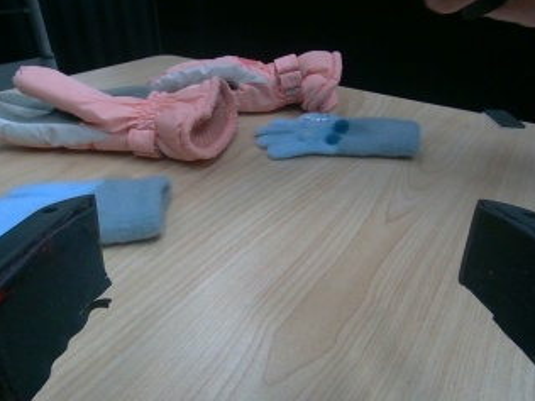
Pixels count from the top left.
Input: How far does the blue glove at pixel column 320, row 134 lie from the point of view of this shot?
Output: about 30.1 cm
